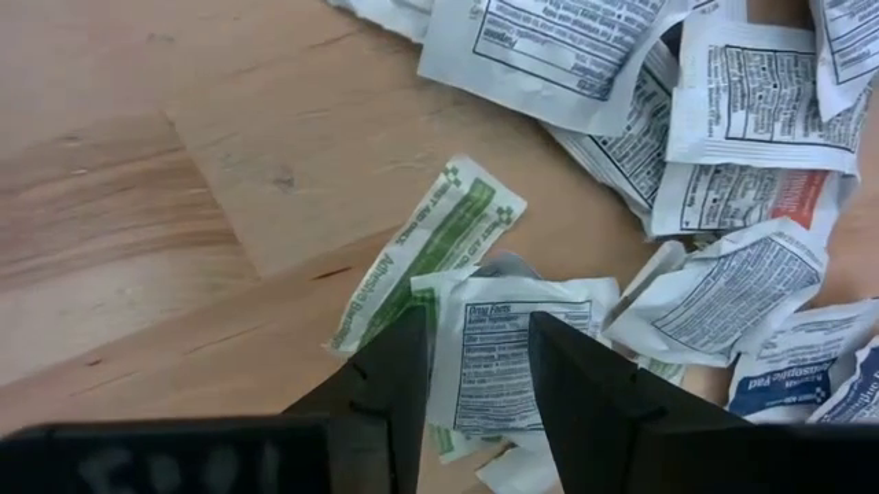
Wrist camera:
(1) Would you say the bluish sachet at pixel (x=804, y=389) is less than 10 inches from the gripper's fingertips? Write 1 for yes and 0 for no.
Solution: 1
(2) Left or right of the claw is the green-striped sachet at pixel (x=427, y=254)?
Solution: left
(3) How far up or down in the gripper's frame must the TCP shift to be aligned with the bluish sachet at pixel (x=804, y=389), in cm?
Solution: 3.7 centimeters down
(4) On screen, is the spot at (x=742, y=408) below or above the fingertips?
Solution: below
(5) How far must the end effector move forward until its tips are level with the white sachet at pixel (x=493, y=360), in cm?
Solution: about 0.5 centimeters
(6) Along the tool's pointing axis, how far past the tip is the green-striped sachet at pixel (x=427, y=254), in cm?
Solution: about 0.8 centimeters
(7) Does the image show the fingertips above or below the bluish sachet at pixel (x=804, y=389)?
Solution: above
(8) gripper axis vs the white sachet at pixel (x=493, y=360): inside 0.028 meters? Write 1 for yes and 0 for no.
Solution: 1
